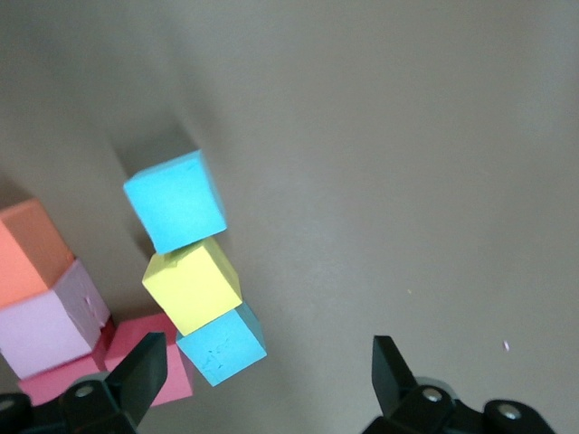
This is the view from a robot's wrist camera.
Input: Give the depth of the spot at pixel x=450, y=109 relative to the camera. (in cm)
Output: 35.2 centimeters.
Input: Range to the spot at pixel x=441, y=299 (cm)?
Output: 42.2 centimeters.
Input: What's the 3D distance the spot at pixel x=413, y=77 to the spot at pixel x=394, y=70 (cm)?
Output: 2.1 centimeters.
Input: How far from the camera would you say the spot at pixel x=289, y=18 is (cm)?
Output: 29.5 centimeters.
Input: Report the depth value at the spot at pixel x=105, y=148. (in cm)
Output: 29.5 centimeters.
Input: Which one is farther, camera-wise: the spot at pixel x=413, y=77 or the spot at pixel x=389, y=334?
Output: The spot at pixel x=389, y=334.
